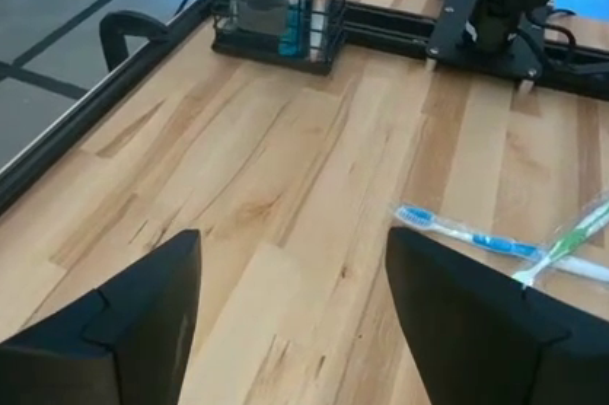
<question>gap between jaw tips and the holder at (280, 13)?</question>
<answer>~42.6 cm</answer>
